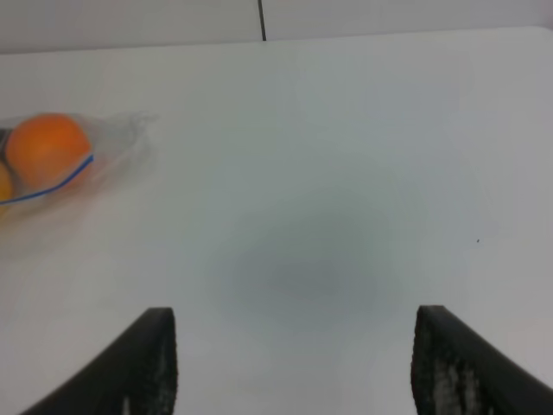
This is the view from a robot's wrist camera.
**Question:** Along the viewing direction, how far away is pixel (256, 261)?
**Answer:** 39.8 centimetres

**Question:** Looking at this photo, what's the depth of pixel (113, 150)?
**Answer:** 49.9 centimetres

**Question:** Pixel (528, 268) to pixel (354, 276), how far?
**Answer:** 12.2 centimetres

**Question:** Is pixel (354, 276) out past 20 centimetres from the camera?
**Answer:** yes

